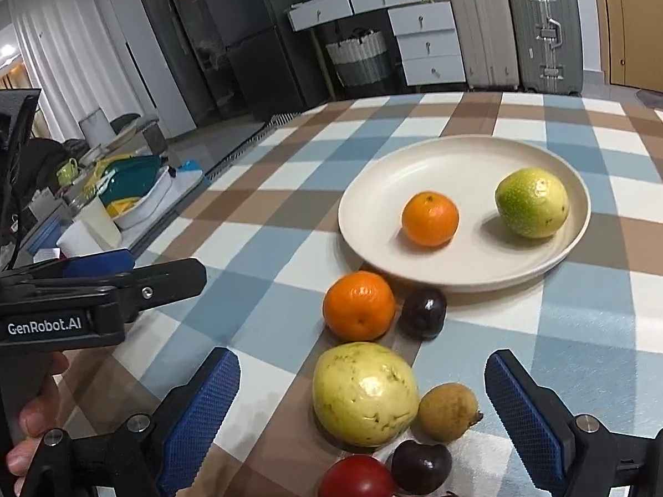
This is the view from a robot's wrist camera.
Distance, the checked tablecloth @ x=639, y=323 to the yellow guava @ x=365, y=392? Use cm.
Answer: 17 centimetres
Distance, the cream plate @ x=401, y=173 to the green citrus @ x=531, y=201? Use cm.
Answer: 15 centimetres
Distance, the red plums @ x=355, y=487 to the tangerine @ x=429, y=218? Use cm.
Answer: 17 centimetres
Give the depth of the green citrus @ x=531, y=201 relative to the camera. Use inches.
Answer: 8 inches
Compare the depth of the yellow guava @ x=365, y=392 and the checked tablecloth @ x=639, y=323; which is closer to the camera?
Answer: the yellow guava
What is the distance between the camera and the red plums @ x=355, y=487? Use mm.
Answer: 119 millimetres
